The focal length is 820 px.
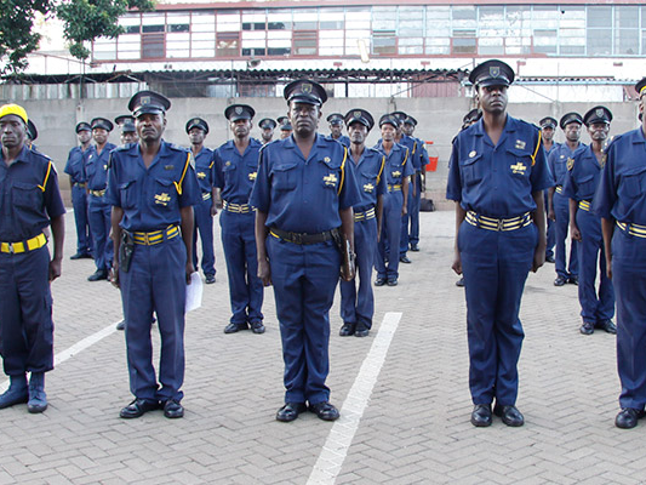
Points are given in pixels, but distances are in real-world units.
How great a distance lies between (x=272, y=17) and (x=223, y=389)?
2708 cm

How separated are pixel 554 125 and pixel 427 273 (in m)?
2.81

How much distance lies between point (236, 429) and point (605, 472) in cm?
224

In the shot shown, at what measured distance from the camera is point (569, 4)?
97.1ft

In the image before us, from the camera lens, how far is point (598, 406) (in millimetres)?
5482

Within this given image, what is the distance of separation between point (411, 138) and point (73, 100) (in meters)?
13.5

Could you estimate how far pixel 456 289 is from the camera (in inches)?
420

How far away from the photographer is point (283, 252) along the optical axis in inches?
212

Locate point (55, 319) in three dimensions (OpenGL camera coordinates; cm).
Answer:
(-281, -81, -892)

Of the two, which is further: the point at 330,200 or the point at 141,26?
the point at 141,26

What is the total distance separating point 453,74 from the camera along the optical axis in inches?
915

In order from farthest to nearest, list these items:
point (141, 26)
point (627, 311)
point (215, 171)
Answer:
point (141, 26) > point (215, 171) > point (627, 311)

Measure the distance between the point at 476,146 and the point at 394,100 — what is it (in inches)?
694

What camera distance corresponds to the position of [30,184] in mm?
5769

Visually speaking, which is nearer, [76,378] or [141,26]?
[76,378]

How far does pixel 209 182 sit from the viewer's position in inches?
414

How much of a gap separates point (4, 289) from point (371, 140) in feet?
56.9

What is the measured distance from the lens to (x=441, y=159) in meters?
22.2

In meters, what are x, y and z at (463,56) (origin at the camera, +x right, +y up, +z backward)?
(5.15, 6.80, -29.79)

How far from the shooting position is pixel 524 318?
8620 mm

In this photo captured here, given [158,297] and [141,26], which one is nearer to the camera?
[158,297]

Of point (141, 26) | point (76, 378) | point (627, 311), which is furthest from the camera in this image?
point (141, 26)

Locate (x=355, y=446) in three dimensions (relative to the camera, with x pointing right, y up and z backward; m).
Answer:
(0.20, -1.20, -4.85)
